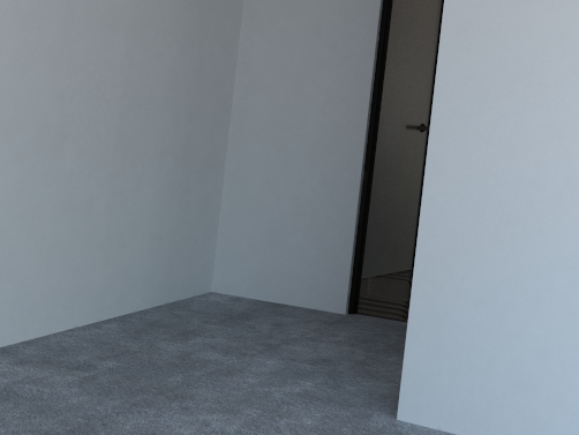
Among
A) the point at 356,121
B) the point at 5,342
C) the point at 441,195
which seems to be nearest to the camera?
the point at 441,195

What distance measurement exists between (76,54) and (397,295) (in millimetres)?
2422

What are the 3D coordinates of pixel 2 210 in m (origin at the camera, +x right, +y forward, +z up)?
(-1.05, 4.14, 0.04)

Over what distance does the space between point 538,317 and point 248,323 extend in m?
1.93

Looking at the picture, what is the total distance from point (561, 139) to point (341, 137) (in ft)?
6.98

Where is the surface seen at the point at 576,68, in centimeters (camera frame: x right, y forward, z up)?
(92, 319, 48)

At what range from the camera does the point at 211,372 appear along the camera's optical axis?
409 centimetres

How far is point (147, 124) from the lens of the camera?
487 cm

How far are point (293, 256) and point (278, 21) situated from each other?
1.23 metres

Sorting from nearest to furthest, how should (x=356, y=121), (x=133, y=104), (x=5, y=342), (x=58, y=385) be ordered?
(x=58, y=385), (x=5, y=342), (x=133, y=104), (x=356, y=121)

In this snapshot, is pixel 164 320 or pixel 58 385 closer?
pixel 58 385

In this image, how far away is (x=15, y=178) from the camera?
13.7 feet

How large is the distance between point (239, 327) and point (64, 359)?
37.1 inches

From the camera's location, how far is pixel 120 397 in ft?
12.2

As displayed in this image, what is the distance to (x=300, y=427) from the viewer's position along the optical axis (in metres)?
3.49

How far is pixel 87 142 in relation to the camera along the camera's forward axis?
14.8 feet

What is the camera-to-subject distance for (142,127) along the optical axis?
484 cm

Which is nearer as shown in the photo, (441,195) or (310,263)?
(441,195)

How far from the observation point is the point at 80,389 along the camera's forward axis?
3777 mm

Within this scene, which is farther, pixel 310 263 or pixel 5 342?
pixel 310 263

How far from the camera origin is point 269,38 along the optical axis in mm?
5403

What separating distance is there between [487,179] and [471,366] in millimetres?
637

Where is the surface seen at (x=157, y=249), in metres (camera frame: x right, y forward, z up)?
(-0.61, 5.11, -0.15)
